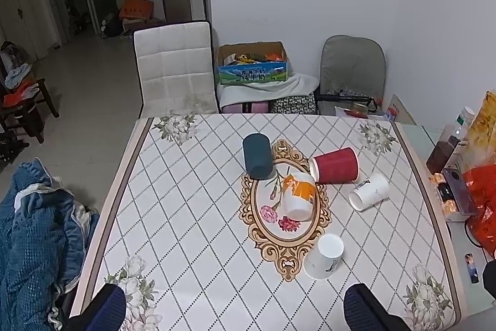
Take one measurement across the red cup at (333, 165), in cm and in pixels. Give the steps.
Actual size ≈ 7.7 cm
Edge pixels: (330, 152), (338, 183)
Apparent size = sqrt((338 - 330)^2 + (183 - 152)^2) = 32 px
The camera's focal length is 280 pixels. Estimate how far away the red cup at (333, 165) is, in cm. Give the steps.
Distance from the camera = focal length * actual size / apparent size = 280 * 7.7 / 32 = 67.4 cm
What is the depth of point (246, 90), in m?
1.322
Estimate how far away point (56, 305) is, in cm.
88.6
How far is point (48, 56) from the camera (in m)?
3.420
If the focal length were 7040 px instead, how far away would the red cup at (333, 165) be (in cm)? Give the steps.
Distance from the camera = focal length * actual size / apparent size = 7040 * 7.7 / 32 = 1694.0 cm
